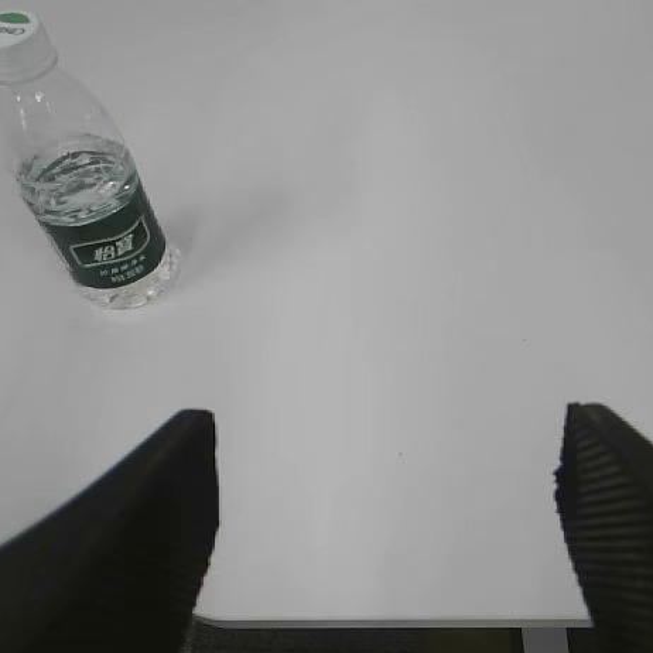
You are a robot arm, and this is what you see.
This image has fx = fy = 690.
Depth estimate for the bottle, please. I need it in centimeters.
35.3cm
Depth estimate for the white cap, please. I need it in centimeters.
30.7cm
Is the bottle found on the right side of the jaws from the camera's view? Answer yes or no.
No
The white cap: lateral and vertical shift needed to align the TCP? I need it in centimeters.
Left 16.1cm and up 5.2cm
